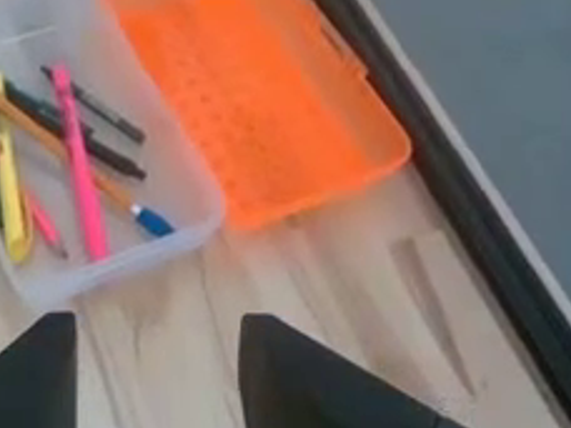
Tell me if pixel x=201, y=146 is farther away than pixel x=169, y=329. Return a boolean.
True
Find the depth of pixel x=43, y=379.
3.2 inches.
If I drew a straight line from pixel x=43, y=379 to pixel x=479, y=324, how long would it be?
18.4 inches.
Pixel x=171, y=178 — depth?
20.2 inches.
